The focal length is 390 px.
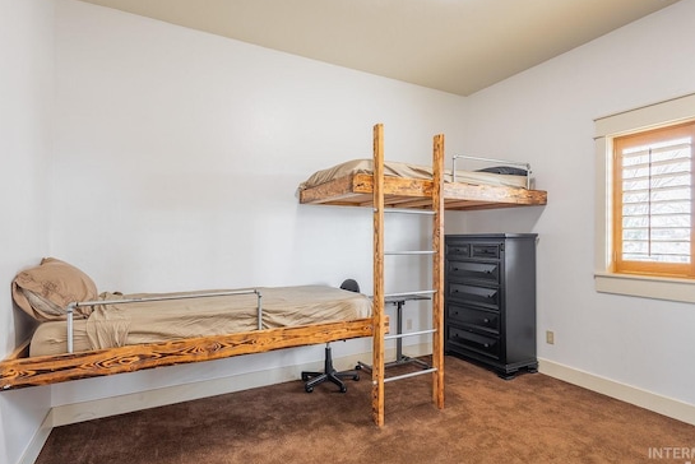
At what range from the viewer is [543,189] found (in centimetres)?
369

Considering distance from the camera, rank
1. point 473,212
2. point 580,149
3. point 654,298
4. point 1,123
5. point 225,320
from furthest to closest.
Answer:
point 473,212 → point 580,149 → point 654,298 → point 225,320 → point 1,123

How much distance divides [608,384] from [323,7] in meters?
3.73

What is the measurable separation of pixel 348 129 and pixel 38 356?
9.69ft

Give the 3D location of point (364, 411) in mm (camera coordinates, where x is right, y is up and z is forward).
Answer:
(128, -1336, 2866)

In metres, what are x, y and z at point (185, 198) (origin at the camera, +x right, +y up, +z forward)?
(-1.30, 0.27, 3.20)

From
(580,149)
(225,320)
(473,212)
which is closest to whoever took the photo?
(225,320)

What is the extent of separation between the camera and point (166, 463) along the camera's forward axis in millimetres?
2262

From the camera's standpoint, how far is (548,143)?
366cm

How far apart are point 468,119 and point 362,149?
156 cm

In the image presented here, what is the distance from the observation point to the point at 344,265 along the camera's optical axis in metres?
3.83

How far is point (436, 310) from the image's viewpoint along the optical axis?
2881 millimetres

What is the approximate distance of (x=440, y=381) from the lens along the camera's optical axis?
286cm

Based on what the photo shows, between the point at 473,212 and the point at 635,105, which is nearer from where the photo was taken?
the point at 635,105

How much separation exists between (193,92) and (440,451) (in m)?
3.20

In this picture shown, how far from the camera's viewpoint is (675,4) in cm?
270

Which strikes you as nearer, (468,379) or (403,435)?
(403,435)

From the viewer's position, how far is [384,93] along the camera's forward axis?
162 inches

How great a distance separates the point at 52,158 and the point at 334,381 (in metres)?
2.69

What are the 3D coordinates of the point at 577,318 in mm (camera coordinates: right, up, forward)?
(2066, -774, 3375)

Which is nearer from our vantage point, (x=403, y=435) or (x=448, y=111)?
(x=403, y=435)

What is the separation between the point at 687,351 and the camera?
2.62m

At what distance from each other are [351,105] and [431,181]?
1485 mm
